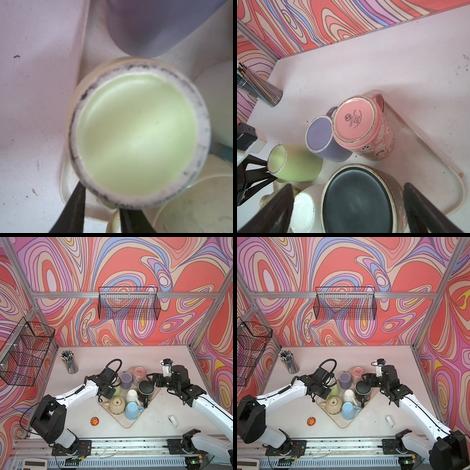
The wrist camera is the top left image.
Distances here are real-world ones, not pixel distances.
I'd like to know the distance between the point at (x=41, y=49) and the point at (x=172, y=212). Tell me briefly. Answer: Around 18.8 cm.
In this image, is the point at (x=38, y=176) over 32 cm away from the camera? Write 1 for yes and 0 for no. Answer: 0
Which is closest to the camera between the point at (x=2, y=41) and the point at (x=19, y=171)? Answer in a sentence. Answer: The point at (x=2, y=41) is in front.
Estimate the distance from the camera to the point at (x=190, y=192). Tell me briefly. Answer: About 9.2 cm from the camera.
